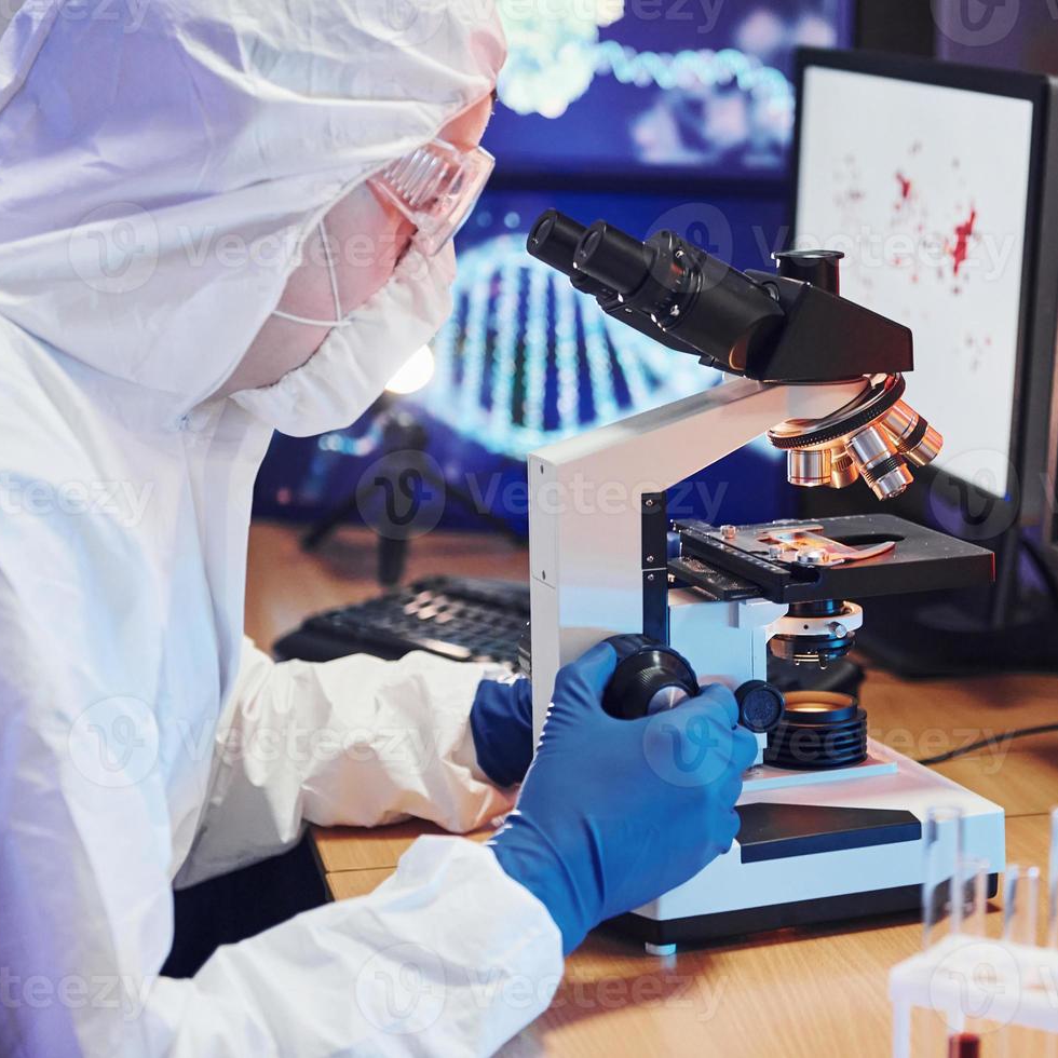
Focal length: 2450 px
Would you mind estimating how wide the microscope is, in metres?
Approx. 0.24 meters
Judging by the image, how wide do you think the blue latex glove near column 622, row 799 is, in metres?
Approx. 0.10 meters
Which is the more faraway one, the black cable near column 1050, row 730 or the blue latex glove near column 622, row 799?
The black cable
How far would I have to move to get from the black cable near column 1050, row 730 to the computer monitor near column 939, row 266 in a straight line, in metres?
Approx. 0.35 meters
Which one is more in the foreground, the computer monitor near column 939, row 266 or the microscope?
The microscope
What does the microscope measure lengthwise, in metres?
Approx. 0.36 meters
